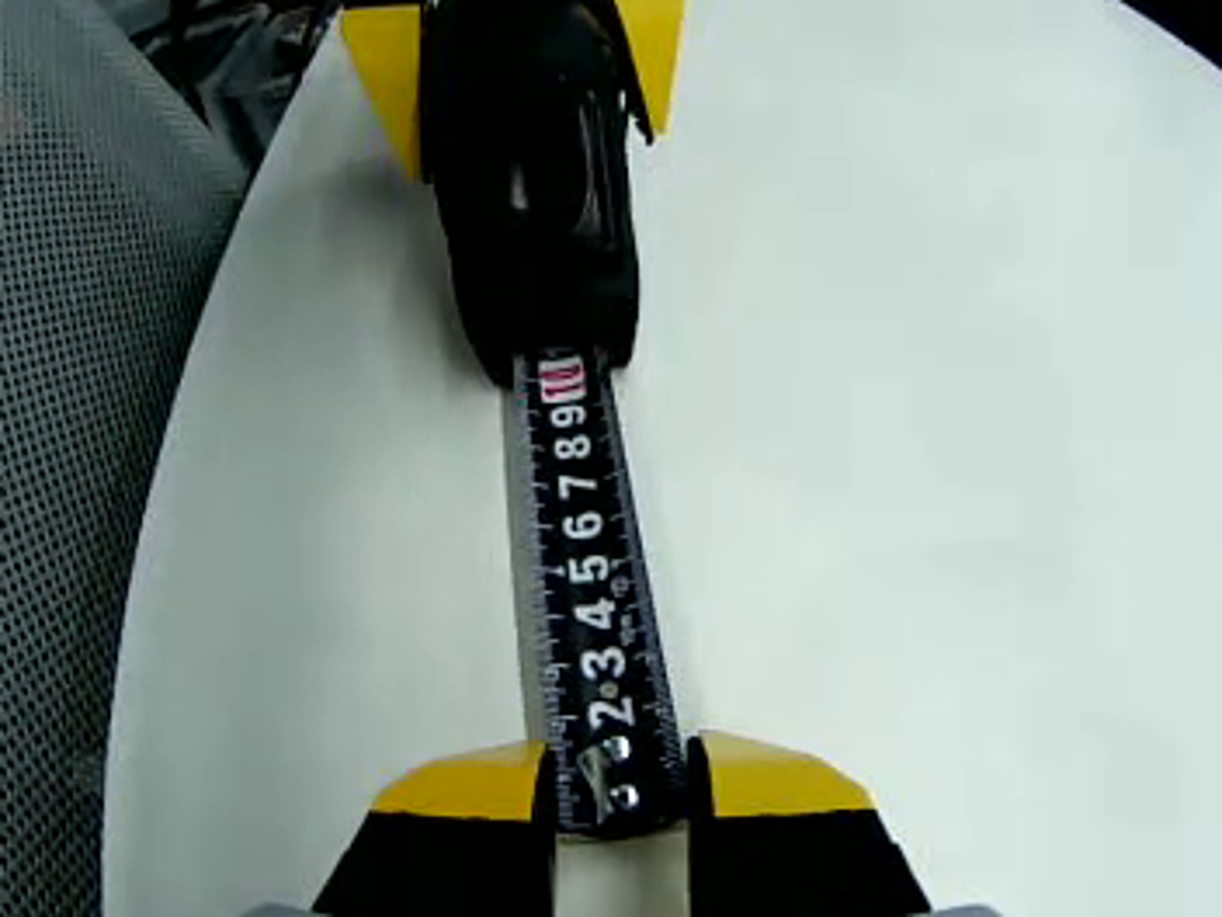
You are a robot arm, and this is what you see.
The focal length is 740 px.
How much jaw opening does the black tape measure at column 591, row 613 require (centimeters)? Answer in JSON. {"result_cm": 2.4}
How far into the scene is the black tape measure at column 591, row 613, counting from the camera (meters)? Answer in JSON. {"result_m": 0.137}
